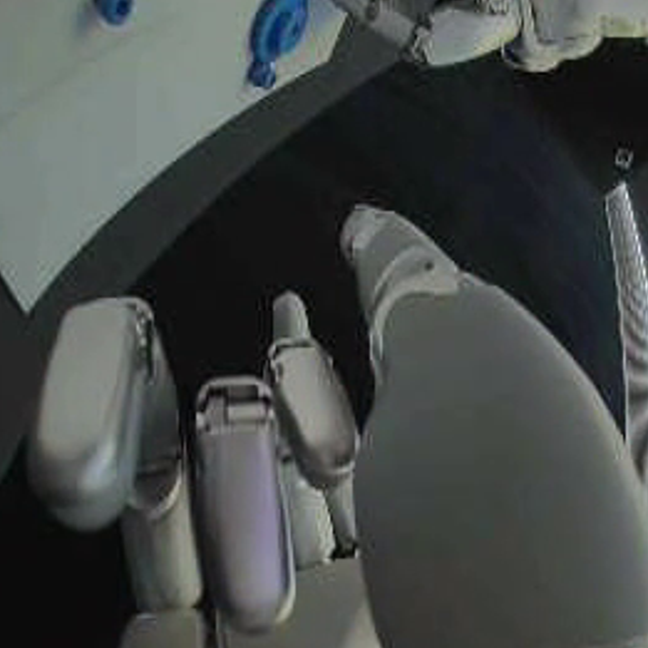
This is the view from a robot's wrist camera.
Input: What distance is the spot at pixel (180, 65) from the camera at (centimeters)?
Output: 19.3
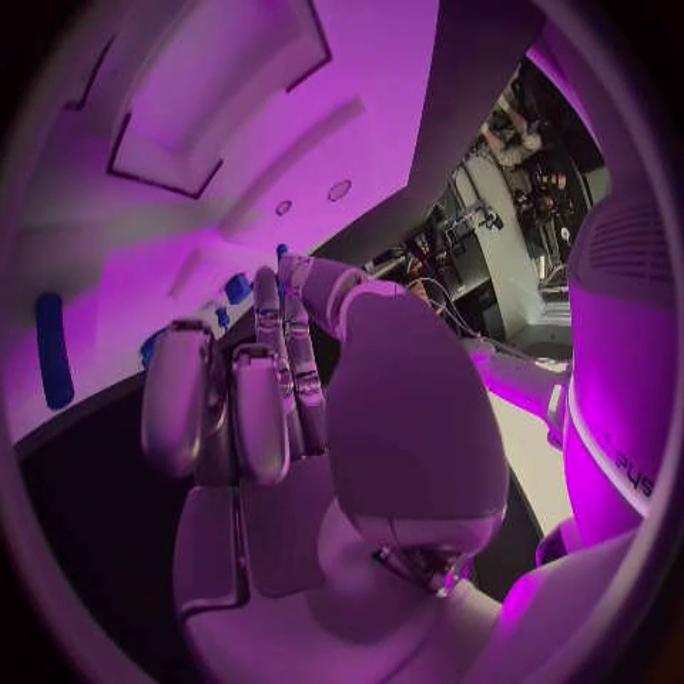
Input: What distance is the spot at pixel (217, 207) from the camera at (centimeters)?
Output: 8.9
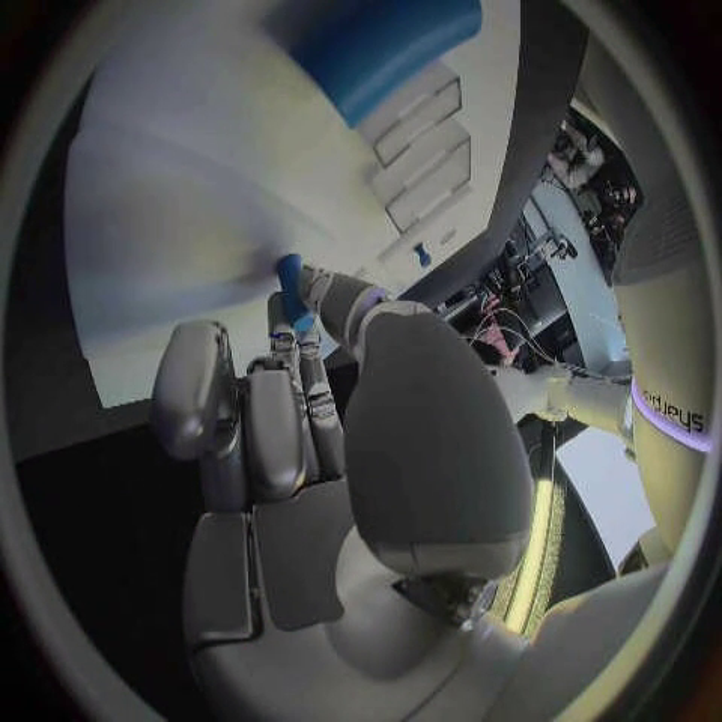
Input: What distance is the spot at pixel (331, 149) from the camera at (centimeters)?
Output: 8.1
